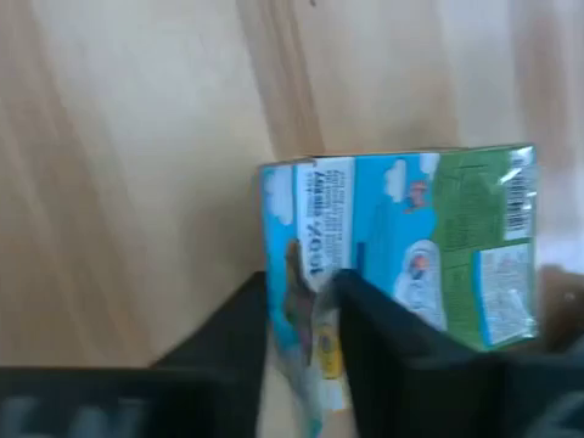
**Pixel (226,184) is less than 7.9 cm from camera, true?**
no

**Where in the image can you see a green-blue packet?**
(405,237)

